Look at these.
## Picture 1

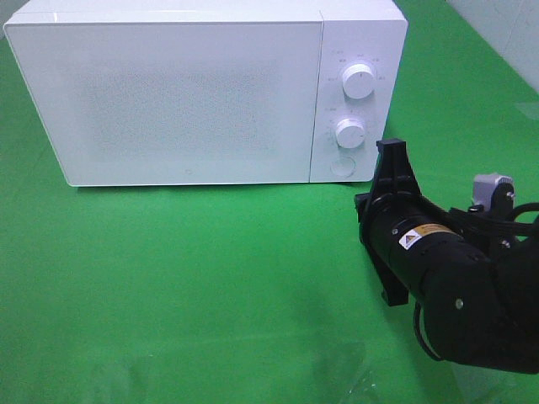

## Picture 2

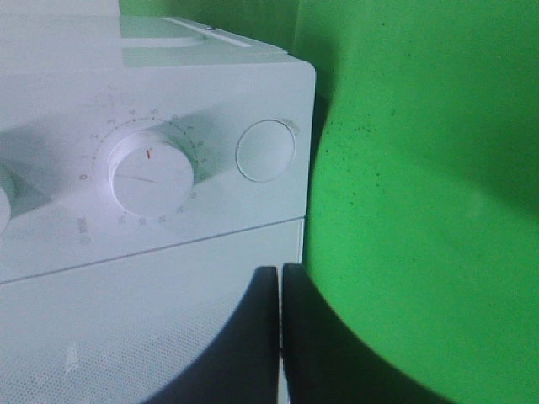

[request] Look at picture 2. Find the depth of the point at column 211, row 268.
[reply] About 24.1 cm
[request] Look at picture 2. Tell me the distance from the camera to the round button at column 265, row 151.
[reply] About 22.2 cm
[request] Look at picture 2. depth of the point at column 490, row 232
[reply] About 15.1 cm
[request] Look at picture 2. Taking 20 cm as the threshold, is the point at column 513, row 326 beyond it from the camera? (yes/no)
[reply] No
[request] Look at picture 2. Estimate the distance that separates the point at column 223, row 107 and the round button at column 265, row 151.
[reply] About 3.4 cm
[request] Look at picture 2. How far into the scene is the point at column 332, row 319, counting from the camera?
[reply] About 8.8 cm
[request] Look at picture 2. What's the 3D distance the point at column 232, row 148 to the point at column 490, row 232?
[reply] About 12.1 cm
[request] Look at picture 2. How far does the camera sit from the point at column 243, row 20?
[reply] About 34.0 cm
